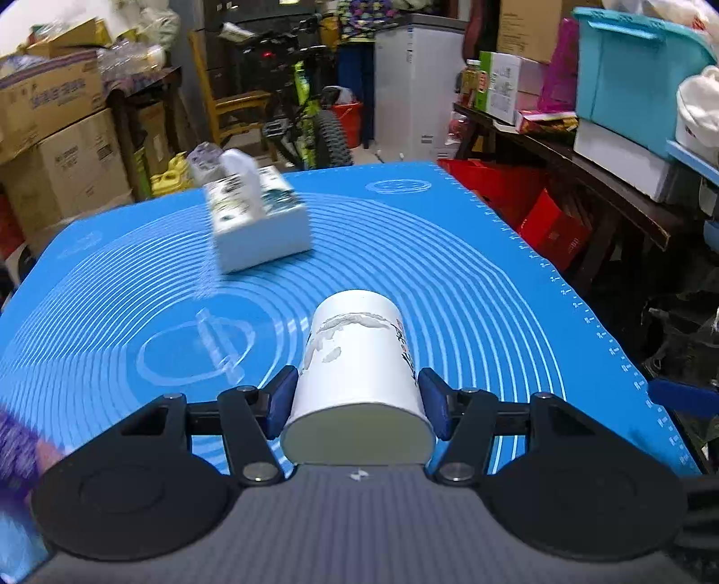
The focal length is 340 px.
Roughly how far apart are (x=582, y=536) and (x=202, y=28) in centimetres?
260.5

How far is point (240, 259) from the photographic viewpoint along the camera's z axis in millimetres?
295

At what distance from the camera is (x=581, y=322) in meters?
0.247

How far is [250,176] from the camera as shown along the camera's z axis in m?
0.285

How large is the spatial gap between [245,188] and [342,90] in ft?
6.326

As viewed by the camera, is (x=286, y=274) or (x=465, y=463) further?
(x=286, y=274)

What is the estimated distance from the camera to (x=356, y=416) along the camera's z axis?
0.097m

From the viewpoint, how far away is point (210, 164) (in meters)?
1.526

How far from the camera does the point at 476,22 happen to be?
83.6cm

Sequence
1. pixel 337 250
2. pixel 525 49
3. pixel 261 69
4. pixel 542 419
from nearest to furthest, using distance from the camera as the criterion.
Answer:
pixel 542 419 → pixel 337 250 → pixel 525 49 → pixel 261 69

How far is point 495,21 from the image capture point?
2.549ft

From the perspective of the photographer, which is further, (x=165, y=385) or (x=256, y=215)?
(x=256, y=215)

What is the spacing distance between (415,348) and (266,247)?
16.4 centimetres

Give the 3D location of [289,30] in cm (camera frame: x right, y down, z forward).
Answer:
(-29.5, -111.0, 107.1)

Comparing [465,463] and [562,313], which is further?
[562,313]

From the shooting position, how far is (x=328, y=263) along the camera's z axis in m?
0.312

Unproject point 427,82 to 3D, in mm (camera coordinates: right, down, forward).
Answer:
(276, -860, 1150)

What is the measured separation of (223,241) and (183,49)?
1886mm

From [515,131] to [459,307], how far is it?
733mm

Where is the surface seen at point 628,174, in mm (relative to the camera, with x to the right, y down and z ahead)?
(541, -241, 480)

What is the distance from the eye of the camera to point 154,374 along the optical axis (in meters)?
0.212

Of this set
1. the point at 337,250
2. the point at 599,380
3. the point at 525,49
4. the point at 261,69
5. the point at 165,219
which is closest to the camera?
the point at 599,380

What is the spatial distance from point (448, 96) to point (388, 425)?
1422 mm
